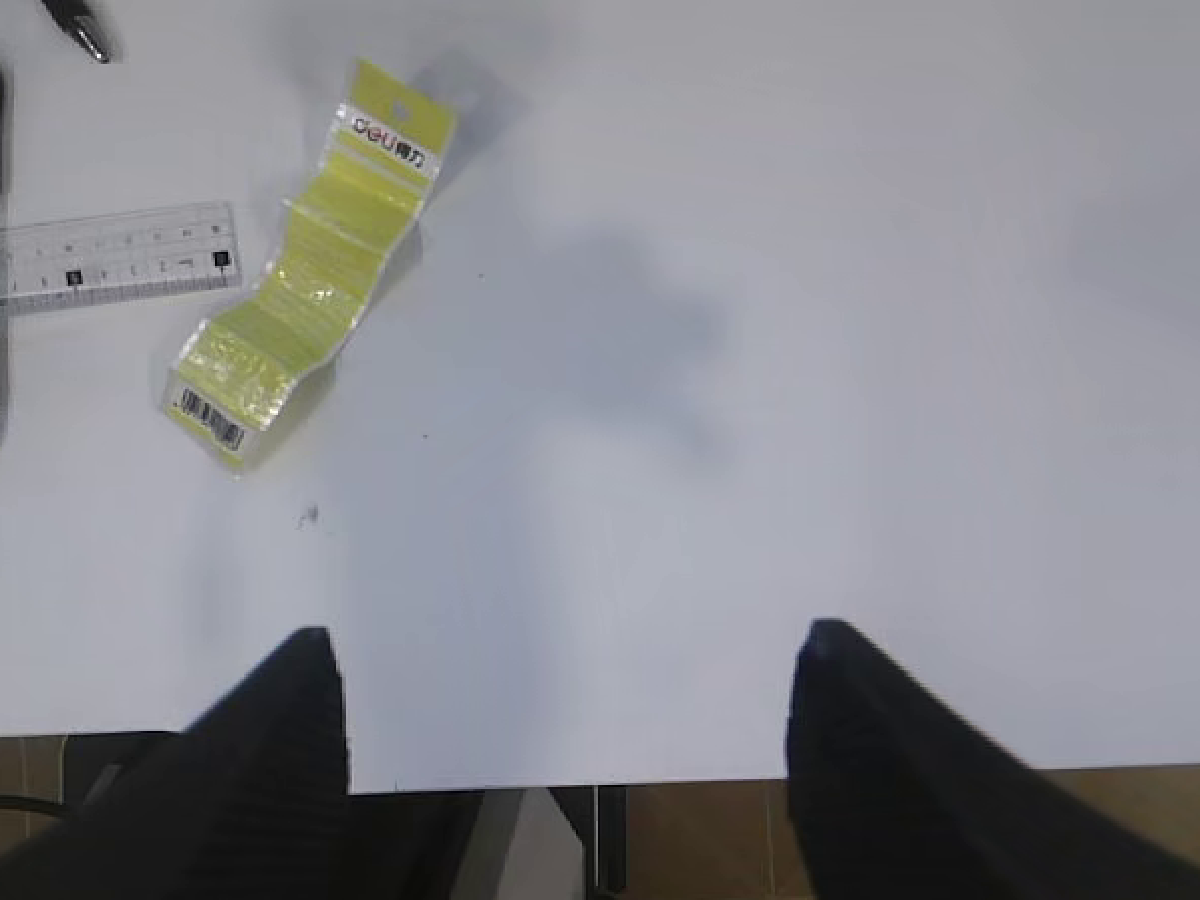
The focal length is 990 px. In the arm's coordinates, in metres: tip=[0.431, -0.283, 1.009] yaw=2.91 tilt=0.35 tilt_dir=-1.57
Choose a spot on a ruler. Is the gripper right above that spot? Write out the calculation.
Ruler: at (107, 260)
Going straight down, the gripper lands at: (602, 460)
Error right in the image ≈ -0.174 m
Error up in the image ≈ 0.069 m
Image right, in the arm's axes = (cos(yaw), sin(yaw)) = (cos(2.91), sin(2.91)) = (-0.973, 0.230)
Image up, in the arm's axes = (-sin(yaw), cos(yaw)) = (-0.230, -0.973)
Move = error right × image right + error up × image up = -0.174 × (-0.973, 0.230) + 0.069 × (-0.230, -0.973) = (0.153, -0.107) m
Goal = tip + move = (0.431, -0.283) + (0.153, -0.107) = (0.584, -0.390) m
Length of the move = √(0.153² + (-0.107)²) = 0.187 m
Lined up (within 0.02 m)? 0.187 ≥ 0.02, so no
